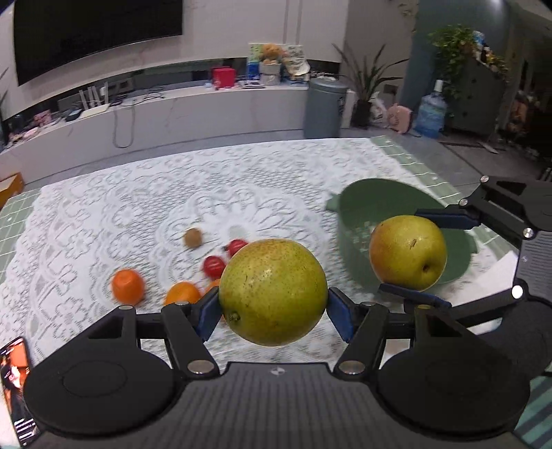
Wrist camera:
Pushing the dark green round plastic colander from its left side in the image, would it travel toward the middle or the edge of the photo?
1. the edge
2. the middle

1

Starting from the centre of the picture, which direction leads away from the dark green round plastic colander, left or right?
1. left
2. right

1

